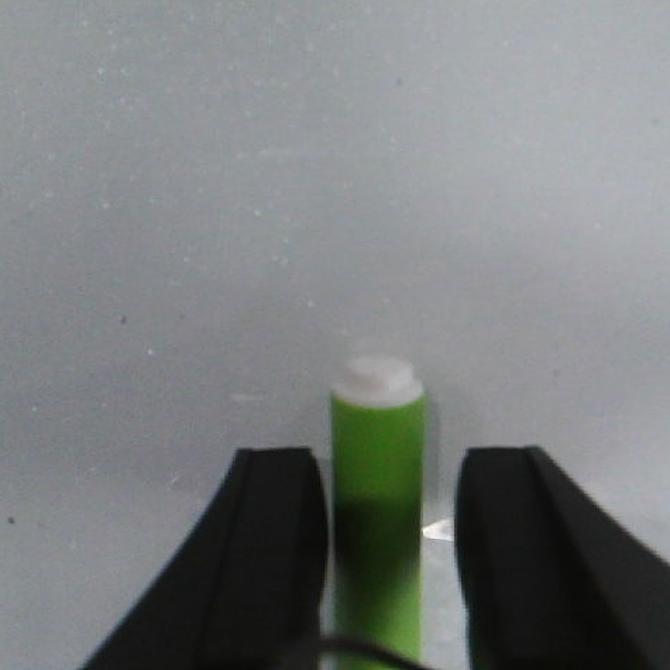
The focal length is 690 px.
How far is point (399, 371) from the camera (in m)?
0.12
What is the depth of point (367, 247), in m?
0.12
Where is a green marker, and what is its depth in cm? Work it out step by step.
Position in the image: (380, 395)
Edges: (378, 357), (378, 643)
Size in pixels = 643 − 357 = 286 px
Physical size ≈ 4.9 cm
Depth = focal length × physical size / size in pixels = 690 × 4.9 / 286 = 11.8 cm
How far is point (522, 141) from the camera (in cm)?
11.7
